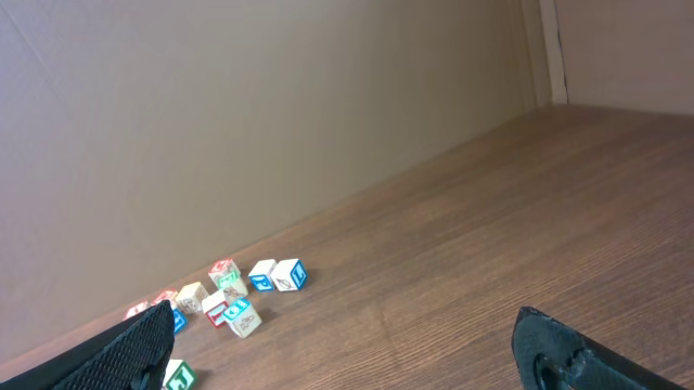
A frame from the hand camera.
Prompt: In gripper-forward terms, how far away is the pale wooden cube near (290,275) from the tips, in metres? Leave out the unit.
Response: 0.294

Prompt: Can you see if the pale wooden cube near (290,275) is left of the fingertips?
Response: yes

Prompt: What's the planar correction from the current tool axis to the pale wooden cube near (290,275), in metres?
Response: 0.071 to the left, 0.211 down

